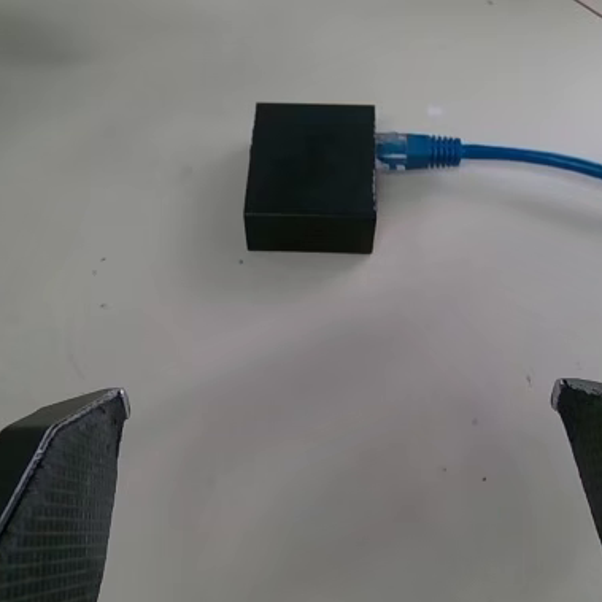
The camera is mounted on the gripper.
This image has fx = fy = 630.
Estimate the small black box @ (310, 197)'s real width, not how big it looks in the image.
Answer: Roughly 4.1 cm
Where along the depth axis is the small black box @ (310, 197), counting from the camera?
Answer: Roughly 20.3 cm
